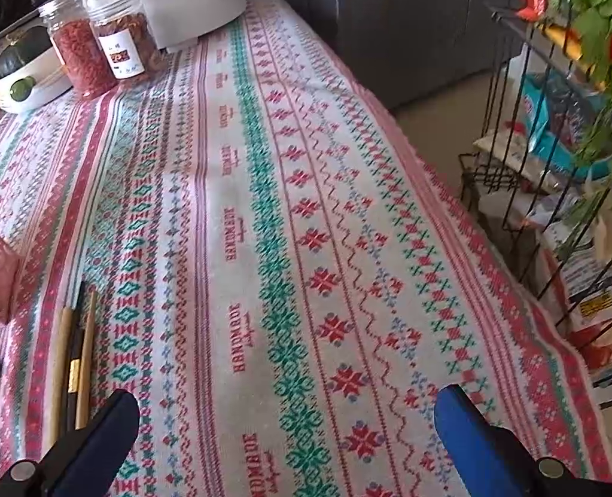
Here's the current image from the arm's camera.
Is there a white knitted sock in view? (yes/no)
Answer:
no
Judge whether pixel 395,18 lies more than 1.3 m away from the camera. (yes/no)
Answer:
no
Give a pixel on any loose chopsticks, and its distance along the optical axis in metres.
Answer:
76,368, 0.173 m
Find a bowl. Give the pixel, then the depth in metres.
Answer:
25,75, 0.337 m
